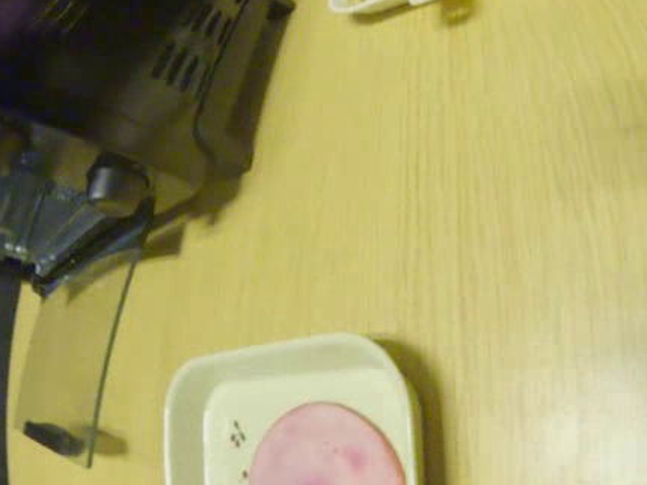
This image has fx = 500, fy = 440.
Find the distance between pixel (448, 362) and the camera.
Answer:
I'd say 0.151 m.
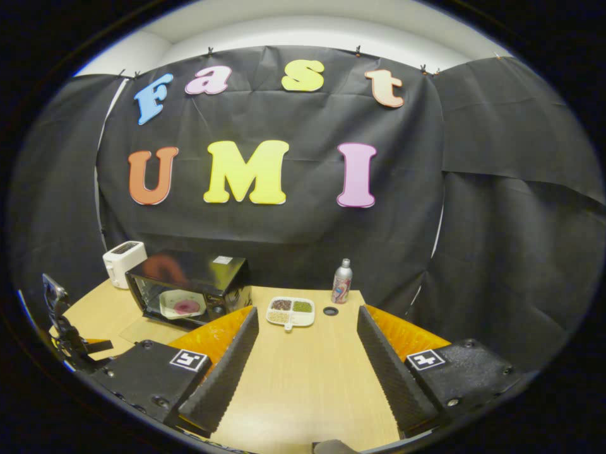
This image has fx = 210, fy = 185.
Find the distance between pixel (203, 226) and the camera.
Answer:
I'd say 0.815 m.
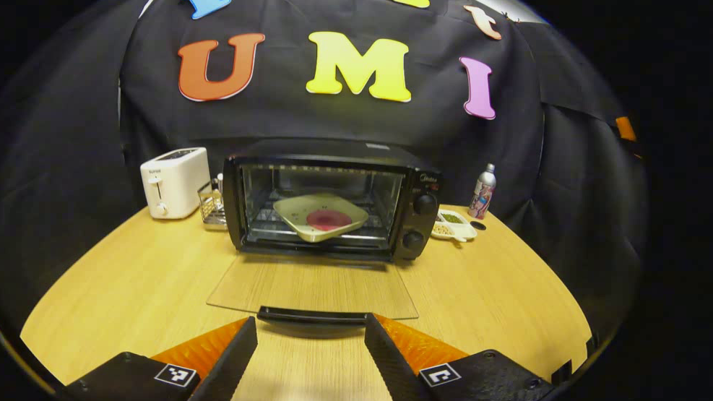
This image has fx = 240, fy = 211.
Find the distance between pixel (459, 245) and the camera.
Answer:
I'd say 0.484 m.
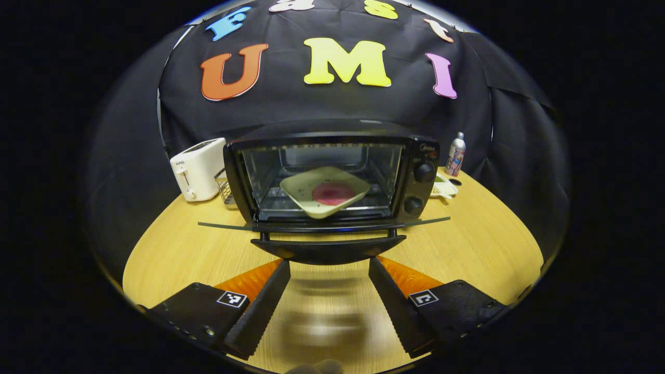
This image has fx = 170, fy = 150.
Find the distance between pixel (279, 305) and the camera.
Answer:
I'd say 0.166 m.
